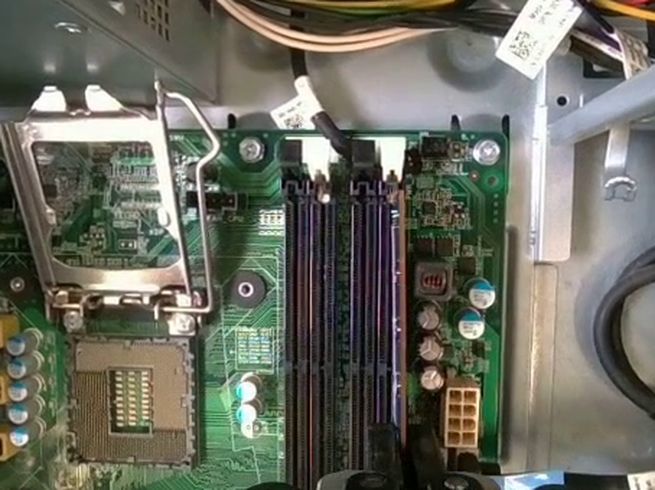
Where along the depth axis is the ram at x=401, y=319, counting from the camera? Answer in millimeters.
About 167 mm
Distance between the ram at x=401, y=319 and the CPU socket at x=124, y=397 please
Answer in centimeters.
About 9.4 cm
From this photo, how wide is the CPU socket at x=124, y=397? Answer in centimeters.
About 4.0 cm
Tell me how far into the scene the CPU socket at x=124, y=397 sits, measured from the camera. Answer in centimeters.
About 18.3 cm
